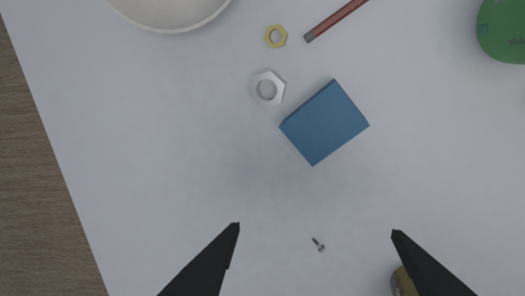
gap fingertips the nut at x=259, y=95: 155 millimeters
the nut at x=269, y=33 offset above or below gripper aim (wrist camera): up: 109 millimeters
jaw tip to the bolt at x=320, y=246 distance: 179 millimeters
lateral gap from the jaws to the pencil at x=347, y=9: right: 31 millimeters
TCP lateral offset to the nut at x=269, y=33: left: 38 millimeters
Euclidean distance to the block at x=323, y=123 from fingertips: 115 millimeters
